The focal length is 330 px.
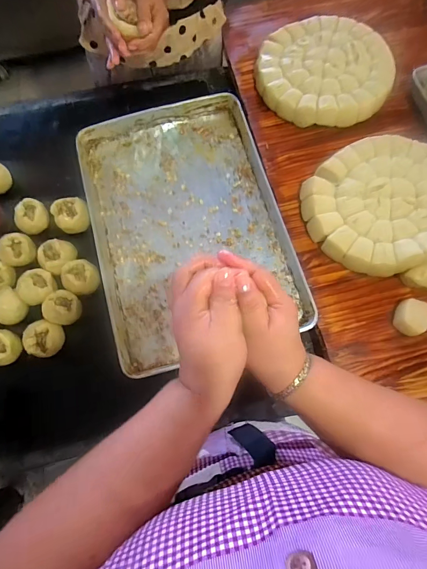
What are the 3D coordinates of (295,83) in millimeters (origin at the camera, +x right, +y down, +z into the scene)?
(199, -491, 798)

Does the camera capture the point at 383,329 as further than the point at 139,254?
No

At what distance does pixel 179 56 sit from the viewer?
0.824m

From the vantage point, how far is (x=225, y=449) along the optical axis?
1.322ft

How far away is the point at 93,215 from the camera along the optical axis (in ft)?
2.404

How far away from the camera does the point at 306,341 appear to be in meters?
0.708

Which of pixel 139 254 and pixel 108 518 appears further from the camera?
pixel 139 254

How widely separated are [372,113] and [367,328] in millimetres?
540

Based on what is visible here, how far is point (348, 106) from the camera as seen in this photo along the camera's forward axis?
0.779 meters

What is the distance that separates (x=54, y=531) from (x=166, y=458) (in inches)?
3.59

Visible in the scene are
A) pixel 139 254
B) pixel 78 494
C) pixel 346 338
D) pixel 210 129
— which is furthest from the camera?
pixel 210 129

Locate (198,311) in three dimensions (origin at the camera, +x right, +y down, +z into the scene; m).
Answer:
(-0.013, 0.024, 0.294)

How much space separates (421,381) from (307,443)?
36.7 centimetres

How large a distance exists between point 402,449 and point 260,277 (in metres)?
0.195

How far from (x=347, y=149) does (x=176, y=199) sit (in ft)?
1.336

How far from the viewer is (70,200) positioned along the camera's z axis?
74.6cm

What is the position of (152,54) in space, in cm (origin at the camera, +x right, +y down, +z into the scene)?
(-15.0, -56.8, 80.9)

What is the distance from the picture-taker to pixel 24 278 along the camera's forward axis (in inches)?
27.02

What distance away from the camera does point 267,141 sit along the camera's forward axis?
802 millimetres

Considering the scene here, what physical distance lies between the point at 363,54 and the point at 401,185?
401 millimetres

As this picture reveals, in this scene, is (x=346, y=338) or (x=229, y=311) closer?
(x=229, y=311)

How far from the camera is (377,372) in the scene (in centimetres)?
63.4

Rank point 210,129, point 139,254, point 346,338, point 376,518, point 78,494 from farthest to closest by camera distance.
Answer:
point 210,129 → point 139,254 → point 346,338 → point 78,494 → point 376,518
